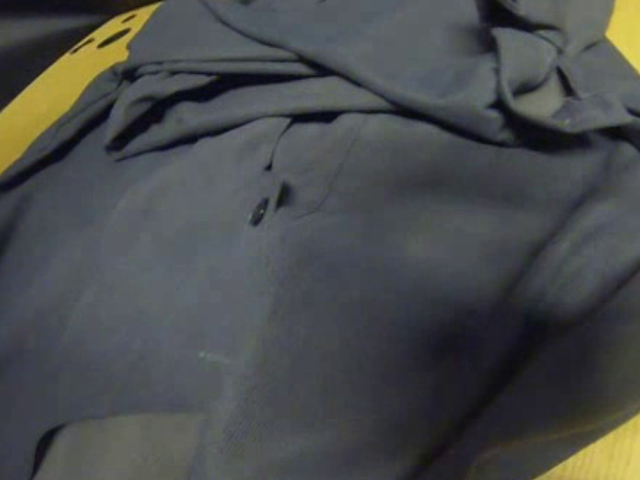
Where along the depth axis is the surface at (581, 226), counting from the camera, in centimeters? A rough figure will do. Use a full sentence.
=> The surface at (581, 226) lies at roughly 18 cm from the camera.
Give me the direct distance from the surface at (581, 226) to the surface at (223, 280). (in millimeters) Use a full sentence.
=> A straight line from the surface at (581, 226) to the surface at (223, 280) would be 161 mm long.
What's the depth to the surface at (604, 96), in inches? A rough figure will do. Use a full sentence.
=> Measured from the camera, the surface at (604, 96) is 8 in away.
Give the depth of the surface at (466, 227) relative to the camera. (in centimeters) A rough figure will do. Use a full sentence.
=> The distance from the camera to the surface at (466, 227) is 20 cm.
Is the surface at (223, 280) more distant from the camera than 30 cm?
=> no
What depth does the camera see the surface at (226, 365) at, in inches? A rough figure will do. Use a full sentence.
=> The camera is separated from the surface at (226, 365) by 7 in.
